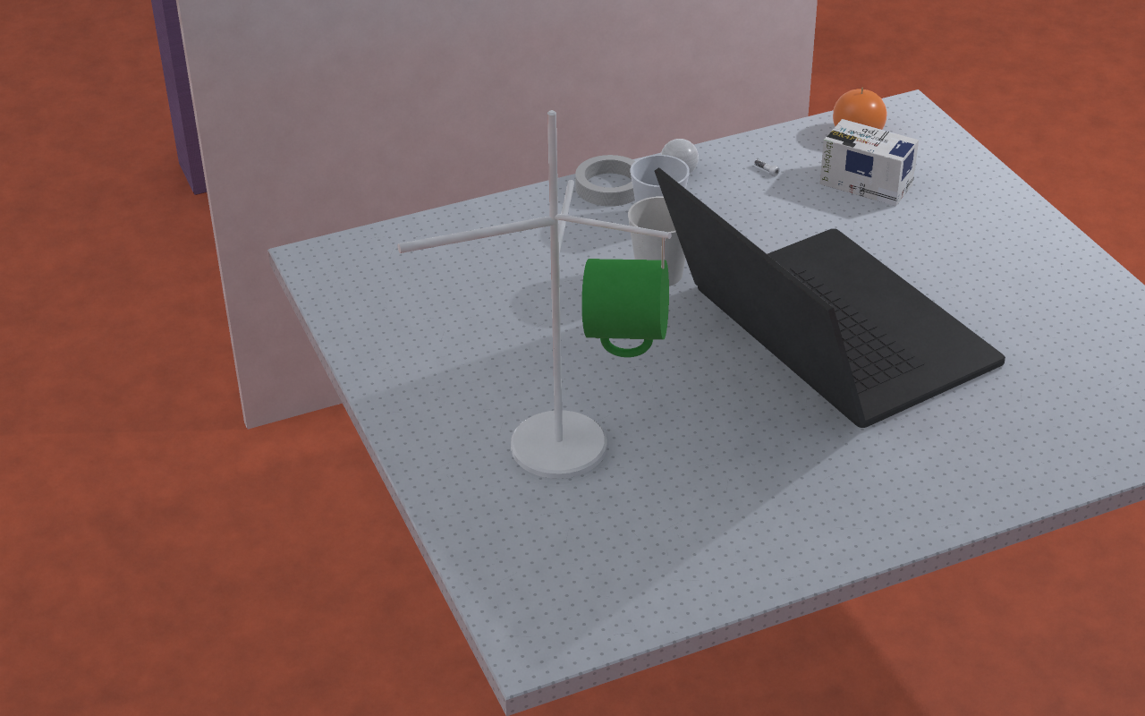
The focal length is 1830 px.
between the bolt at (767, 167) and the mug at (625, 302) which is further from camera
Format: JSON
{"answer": "bolt"}
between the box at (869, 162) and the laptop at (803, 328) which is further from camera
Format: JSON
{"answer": "box"}
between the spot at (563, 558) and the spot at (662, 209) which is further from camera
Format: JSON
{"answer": "spot at (662, 209)"}
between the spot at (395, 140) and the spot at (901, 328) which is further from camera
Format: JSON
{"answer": "spot at (395, 140)"}
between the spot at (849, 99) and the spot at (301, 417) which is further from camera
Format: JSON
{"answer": "spot at (301, 417)"}
